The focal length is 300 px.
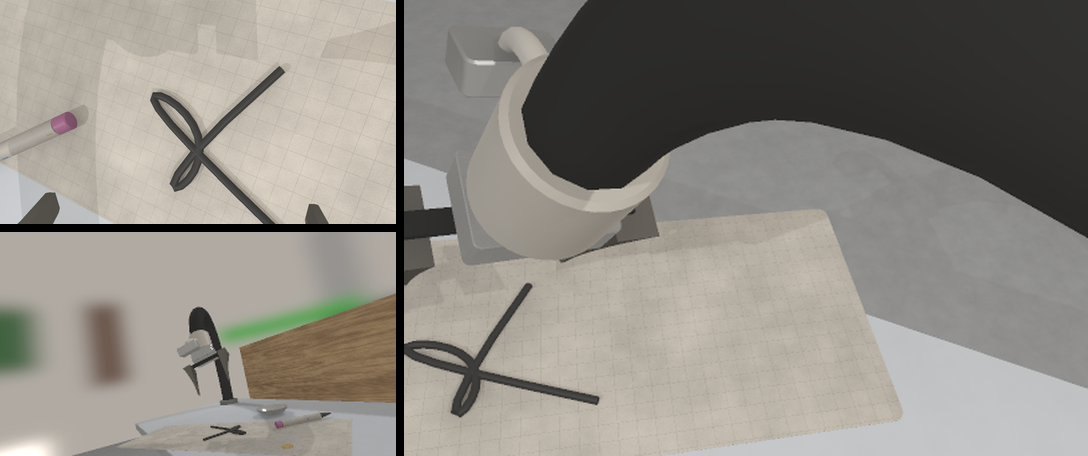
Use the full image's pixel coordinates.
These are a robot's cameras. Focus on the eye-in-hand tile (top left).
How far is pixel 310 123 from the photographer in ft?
0.69

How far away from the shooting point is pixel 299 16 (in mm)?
216

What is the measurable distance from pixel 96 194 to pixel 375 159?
221mm

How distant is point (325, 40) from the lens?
0.21 meters

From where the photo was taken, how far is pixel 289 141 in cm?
21.5

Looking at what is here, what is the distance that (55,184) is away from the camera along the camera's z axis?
0.897 ft

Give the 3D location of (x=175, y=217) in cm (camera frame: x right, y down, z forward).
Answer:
(-1.9, 8.5, 23.8)

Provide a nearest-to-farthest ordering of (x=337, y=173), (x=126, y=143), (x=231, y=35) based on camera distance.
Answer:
(x=337, y=173) → (x=231, y=35) → (x=126, y=143)

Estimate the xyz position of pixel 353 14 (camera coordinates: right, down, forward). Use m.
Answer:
(0.108, -0.067, 0.206)

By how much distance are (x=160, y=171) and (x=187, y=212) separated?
4.0 centimetres

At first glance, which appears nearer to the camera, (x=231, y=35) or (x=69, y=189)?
(x=231, y=35)

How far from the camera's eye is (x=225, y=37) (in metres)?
0.23

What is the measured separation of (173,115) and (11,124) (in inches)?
6.67

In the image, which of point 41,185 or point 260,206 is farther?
point 41,185

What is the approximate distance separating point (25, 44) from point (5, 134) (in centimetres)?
9.1

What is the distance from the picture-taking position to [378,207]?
7.76 inches

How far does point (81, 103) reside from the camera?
10.56 inches
